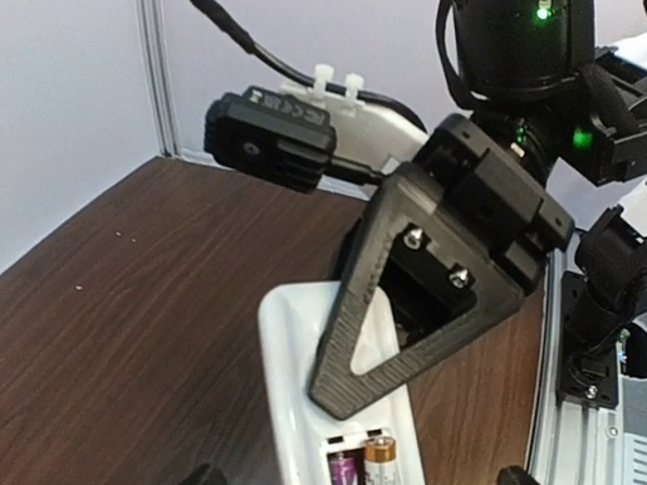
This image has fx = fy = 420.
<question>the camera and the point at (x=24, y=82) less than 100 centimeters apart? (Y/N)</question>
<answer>Y</answer>
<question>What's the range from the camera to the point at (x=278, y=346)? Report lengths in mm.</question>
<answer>137 millimeters</answer>
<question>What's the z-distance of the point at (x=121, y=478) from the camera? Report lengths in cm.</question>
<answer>29.6 centimeters</answer>
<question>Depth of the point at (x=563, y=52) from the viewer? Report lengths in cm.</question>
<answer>16.0 centimeters</answer>
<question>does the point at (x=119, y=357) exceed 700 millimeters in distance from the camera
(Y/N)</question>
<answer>N</answer>
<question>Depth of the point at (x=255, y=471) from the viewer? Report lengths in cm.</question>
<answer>30.8 centimeters</answer>
